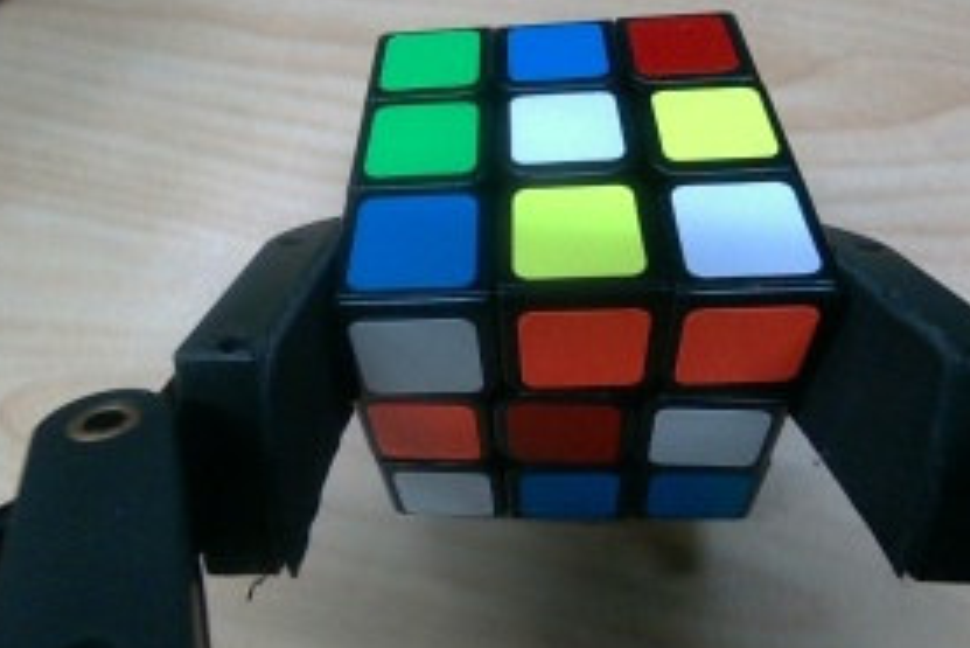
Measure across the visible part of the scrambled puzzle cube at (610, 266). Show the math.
Physical span ≈ 5.2 cm
Edges: (341, 266), (831, 266)
Apparent span = 831 − 341 = 490 px
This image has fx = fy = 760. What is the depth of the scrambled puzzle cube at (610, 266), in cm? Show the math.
Depth = focal length × physical span ÷ apparent span = 760 × 5.2 ÷ 490 = 8.1 cm
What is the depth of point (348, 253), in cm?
8.5
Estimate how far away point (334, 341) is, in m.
0.09
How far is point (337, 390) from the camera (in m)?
0.09
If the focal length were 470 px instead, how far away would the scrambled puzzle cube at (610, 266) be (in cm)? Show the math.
Depth = focal length × physical span ÷ apparent span = 470 × 5.2 ÷ 490 = 5.0 cm
